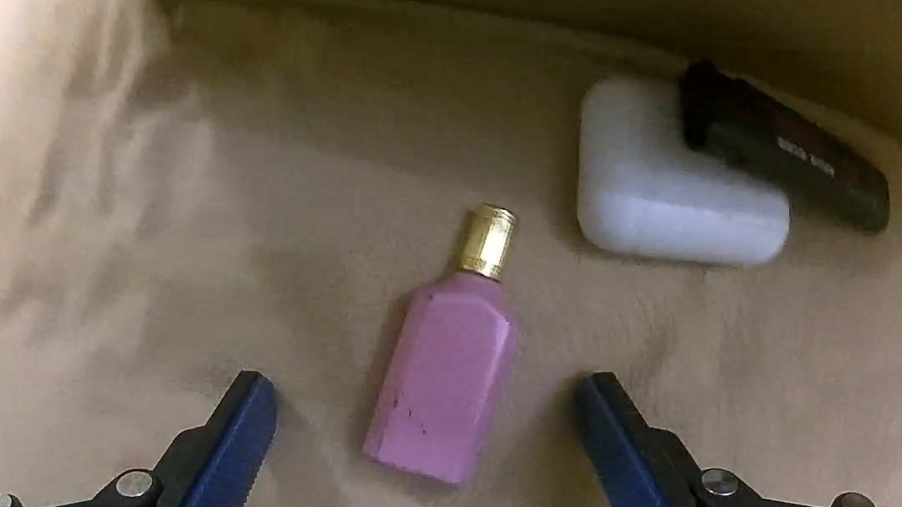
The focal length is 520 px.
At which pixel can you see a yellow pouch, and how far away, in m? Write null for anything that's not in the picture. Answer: null
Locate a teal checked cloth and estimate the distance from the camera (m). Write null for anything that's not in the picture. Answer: null
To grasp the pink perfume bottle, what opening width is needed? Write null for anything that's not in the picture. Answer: 0.024 m
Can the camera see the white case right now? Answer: yes
